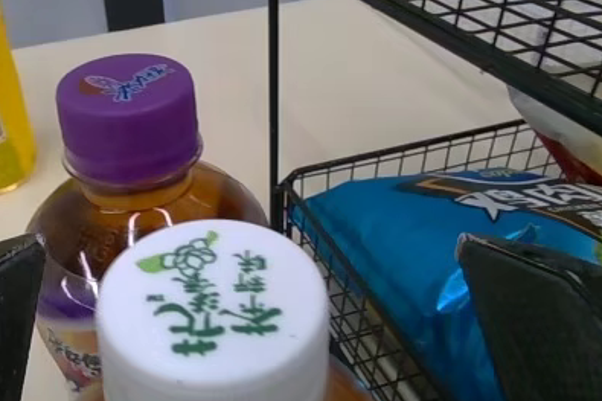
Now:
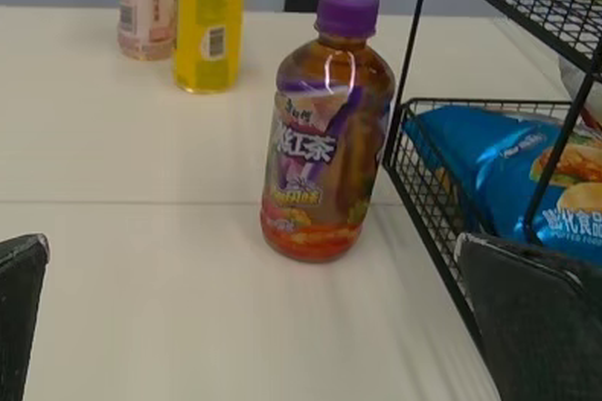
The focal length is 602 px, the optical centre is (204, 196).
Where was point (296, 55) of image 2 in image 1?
[48, 218]
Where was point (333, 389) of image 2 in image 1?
out of view
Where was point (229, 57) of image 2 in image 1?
[13, 136]
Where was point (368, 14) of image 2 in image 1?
[173, 120]
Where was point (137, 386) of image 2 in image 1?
out of view
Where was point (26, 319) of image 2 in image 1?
on the gripper
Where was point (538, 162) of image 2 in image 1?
hidden
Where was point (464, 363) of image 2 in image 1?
out of view
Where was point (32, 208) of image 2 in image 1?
out of view
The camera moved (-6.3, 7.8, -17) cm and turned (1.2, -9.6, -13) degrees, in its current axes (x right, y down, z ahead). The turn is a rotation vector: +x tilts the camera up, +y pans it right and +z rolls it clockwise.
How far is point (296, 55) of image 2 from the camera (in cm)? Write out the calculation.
Match in image 1: (48, 218)
Lens distortion: small
Corrected for the turn = (48, 218) rotated by (-1.2, 9.6, 13) degrees = (149, 206)
Disparity in y = 206 − 55 = 151 px
Pixels from centre = 206 − 196 = 10 px
Depth = (focal length × move down − pixels from centre × move ahead) ÷ disparity = (602 × 7.8 − 10 × (-17)) ÷ 151 = (4695.6 − (-170)) ÷ 151 = 4865.6 ÷ 151 = 32.2 cm
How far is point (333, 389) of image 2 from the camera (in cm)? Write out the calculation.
Match in image 1: out of view, so can't triangulate
Depth by eye ≈ 28.6 cm
